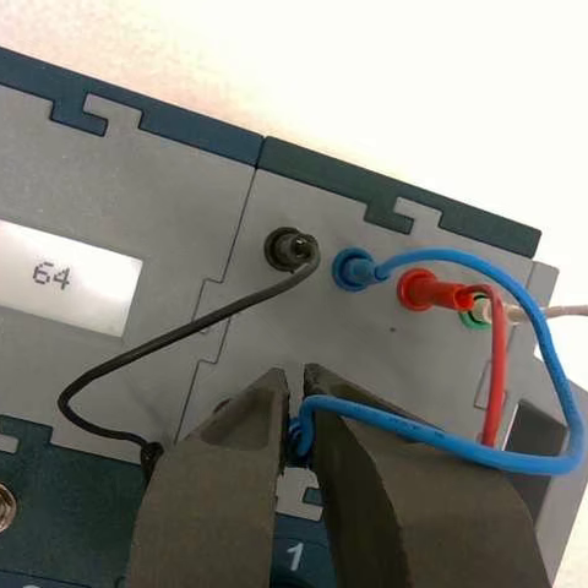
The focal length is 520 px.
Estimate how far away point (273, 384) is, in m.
0.12
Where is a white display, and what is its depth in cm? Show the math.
Location: (36, 272)
Edge pixels: (39, 315), (61, 237)
Size in pixels = √((61 - 39)² + (315 - 237)²) = 81 px
Real size ≈ 2.5 cm
Depth = focal length · real size / size in pixels = 520 · 2.5 / 81 = 16.0 cm
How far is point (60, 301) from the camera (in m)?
0.16
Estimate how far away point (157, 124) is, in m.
0.16
